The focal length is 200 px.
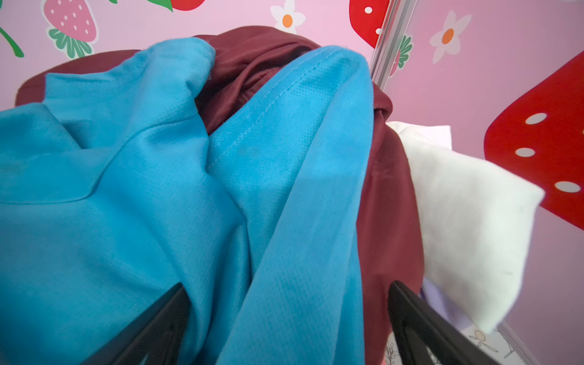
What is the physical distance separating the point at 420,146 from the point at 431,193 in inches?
1.25

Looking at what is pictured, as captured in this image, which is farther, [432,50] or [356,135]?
[432,50]

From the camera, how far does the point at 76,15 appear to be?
324 mm

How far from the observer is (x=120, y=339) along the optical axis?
0.199 feet

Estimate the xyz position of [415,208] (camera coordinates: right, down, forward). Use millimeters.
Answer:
(70, 15, 112)

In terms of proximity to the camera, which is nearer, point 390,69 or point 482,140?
point 482,140

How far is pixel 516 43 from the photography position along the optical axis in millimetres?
231

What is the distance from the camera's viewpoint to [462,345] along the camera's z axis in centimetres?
5.9

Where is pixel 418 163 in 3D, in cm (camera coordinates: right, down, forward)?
(8.3, -0.9, 13.0)

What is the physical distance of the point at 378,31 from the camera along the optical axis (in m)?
0.41

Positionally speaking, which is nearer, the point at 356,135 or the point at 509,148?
the point at 356,135

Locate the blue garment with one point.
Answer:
(158,189)

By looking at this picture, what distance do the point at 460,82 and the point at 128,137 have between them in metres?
0.39

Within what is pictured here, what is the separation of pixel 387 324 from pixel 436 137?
136 mm

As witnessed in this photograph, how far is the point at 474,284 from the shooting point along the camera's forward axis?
0.09m

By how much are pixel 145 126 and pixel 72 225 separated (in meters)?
0.05

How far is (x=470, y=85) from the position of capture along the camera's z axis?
0.28 meters

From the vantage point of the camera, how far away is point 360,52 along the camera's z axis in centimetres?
42.9
